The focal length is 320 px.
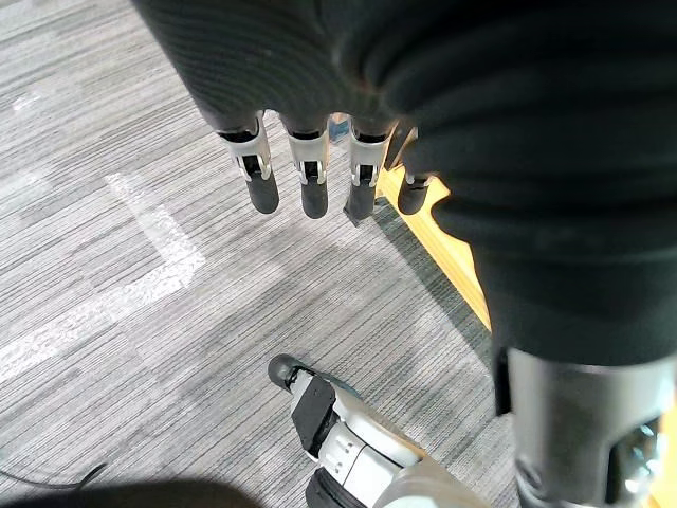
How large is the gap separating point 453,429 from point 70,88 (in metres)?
1.034

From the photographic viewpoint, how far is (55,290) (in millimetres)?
558

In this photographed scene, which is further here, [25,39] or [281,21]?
[25,39]

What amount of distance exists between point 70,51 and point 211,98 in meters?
0.934

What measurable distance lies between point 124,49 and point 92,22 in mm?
111

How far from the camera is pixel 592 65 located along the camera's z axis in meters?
0.041

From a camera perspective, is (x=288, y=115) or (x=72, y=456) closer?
(x=288, y=115)

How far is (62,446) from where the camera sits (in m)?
0.498

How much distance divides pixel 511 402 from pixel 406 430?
0.576 metres

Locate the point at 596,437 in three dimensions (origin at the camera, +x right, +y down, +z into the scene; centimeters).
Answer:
(4.7, 3.2, 6.0)

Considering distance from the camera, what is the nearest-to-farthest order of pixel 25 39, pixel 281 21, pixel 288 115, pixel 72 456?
pixel 281 21
pixel 288 115
pixel 72 456
pixel 25 39

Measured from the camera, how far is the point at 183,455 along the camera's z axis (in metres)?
0.518

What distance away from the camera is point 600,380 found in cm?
5.8

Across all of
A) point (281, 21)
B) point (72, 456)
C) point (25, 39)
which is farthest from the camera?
point (25, 39)

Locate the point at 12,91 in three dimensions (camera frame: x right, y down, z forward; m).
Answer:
(-0.697, -0.363, 0.646)

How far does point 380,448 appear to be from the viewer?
0.321 m

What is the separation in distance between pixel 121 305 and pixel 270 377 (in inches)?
11.53

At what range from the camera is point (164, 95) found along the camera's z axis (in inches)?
27.15

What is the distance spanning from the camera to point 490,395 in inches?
24.45

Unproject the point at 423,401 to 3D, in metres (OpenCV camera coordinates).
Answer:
(0.142, 0.253, 0.597)

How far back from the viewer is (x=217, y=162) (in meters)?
0.661

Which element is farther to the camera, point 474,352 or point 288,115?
point 474,352

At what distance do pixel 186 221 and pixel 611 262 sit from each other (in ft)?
2.221
